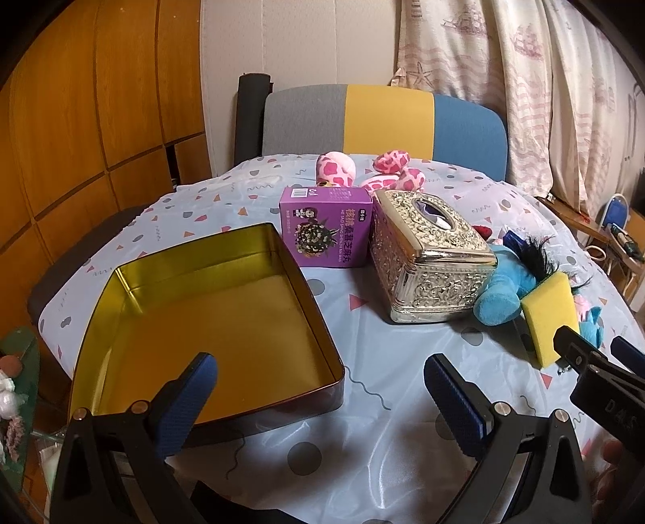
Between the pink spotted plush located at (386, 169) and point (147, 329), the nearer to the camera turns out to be point (147, 329).
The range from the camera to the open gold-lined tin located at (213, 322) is 0.28 m.
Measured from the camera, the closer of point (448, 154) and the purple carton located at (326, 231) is the purple carton located at (326, 231).
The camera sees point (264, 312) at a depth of 0.29 m.
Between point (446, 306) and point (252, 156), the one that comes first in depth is point (446, 306).
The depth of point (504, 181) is 0.76 m.
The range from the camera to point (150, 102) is 0.72 m.
